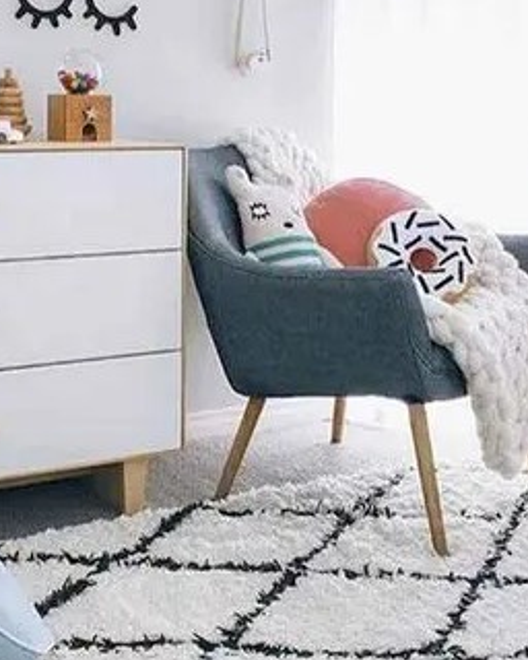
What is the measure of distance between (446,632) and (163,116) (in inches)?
64.4

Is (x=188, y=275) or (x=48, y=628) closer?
(x=48, y=628)

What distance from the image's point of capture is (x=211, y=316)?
9.57 feet

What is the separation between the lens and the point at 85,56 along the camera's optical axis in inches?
117

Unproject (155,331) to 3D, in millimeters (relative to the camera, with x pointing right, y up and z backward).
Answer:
(-226, -1, -2866)

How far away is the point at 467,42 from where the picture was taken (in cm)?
384

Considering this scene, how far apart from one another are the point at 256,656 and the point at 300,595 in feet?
0.89

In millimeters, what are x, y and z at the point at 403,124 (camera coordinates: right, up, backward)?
(384, 566, -3758)

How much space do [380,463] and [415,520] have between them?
0.49 m

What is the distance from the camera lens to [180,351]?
9.54ft

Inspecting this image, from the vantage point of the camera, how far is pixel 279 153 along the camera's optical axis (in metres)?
3.25

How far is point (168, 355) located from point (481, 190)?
55.3 inches

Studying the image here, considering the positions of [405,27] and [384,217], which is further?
[405,27]

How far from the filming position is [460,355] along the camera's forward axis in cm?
264

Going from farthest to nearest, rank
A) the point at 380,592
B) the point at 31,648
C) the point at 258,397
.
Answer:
the point at 258,397
the point at 380,592
the point at 31,648

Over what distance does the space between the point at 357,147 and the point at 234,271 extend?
102 centimetres

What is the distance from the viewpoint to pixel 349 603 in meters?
2.37

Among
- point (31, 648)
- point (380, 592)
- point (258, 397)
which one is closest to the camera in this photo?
point (31, 648)

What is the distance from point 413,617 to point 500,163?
1.96 m

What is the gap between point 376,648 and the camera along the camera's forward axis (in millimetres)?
2179

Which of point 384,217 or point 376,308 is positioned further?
point 384,217

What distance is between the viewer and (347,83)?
144 inches

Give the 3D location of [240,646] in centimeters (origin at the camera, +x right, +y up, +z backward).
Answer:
(-4, -49, -218)
